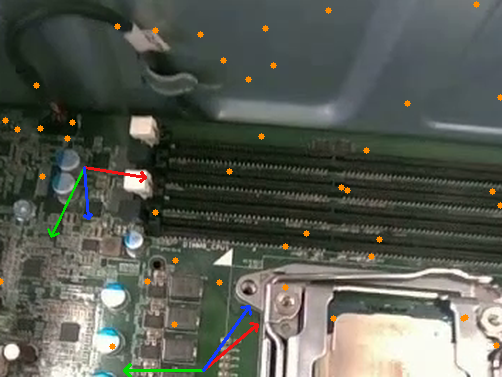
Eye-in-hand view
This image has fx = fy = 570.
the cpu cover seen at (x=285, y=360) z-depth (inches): 7.1
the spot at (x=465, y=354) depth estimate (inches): 7.2
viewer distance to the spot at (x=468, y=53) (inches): 6.8
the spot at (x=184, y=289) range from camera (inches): 7.2
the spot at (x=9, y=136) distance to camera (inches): 8.1
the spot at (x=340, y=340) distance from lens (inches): 7.1
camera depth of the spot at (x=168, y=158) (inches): 7.8
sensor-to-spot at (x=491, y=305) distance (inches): 7.5
